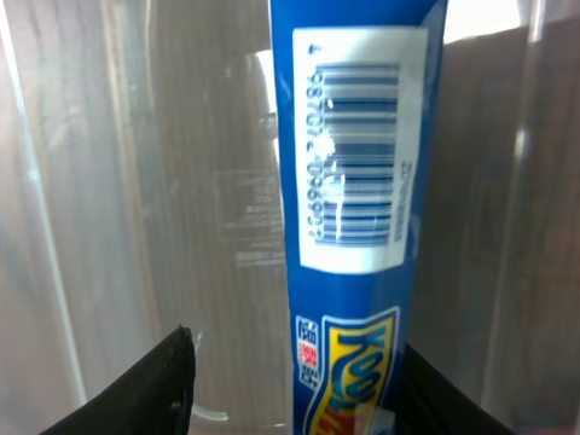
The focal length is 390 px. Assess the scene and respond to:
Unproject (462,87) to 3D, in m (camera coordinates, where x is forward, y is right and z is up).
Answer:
(0.165, 0.072, 0.055)

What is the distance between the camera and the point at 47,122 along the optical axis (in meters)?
0.148

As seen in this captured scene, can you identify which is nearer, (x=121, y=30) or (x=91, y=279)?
(x=121, y=30)

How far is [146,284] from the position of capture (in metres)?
0.171

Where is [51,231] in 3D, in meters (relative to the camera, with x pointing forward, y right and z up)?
(0.159, -0.099, -0.006)

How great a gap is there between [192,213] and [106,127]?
4.7 centimetres

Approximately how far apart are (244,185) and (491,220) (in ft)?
0.381

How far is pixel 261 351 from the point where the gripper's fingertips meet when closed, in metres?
0.099

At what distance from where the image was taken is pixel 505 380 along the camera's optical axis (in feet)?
0.702

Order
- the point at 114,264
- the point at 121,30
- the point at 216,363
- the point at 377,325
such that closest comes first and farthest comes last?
the point at 377,325
the point at 121,30
the point at 114,264
the point at 216,363

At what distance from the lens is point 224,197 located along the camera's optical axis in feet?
0.541

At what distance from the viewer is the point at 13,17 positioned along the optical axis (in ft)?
0.448

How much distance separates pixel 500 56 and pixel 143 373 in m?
0.176

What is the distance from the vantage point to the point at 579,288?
20.3 centimetres

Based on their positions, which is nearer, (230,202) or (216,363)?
(230,202)

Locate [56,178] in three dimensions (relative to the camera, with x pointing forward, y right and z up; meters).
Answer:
(0.154, -0.093, 0.016)

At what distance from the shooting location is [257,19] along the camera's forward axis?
5.80 inches

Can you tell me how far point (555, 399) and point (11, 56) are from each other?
0.311m

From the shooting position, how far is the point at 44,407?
0.182 m

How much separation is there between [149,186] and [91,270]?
0.148ft

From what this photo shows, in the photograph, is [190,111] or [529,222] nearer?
[190,111]

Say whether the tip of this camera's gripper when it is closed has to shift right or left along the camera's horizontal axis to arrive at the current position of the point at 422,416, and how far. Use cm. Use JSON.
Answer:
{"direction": "right", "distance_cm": 2.4}

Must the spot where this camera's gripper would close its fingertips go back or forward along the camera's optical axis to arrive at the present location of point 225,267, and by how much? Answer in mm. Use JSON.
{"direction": "forward", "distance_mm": 79}

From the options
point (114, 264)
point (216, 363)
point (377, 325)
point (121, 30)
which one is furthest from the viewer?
point (216, 363)

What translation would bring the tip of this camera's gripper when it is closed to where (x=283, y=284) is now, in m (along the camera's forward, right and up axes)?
(0.085, -0.001, 0.004)

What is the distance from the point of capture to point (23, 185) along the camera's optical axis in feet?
0.502

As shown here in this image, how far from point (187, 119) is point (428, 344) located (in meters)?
0.158
